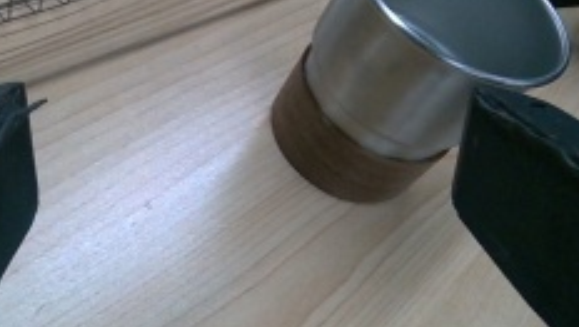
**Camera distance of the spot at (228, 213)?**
202 mm

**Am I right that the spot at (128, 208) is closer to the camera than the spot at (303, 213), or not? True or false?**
true

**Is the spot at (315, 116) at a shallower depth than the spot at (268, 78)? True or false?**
true

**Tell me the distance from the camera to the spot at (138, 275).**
176 mm

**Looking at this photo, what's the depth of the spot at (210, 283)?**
185 mm

